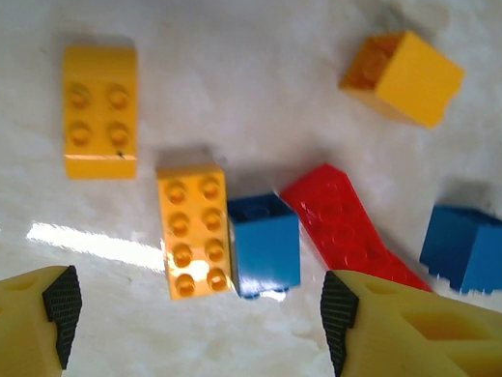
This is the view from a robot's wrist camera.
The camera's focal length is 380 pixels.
With zero at the image's left edge, would a horizontal ruler reading at the red lego @ x=325, y=202 exceed one at the yellow lego @ x=100, y=97? -> yes
If the aim is to nudge the red lego @ x=325, y=202 so it ends up further from the yellow lego @ x=100, y=97, should the gripper contact the red lego @ x=325, y=202 on its right or left side from the camera's perspective? -> left
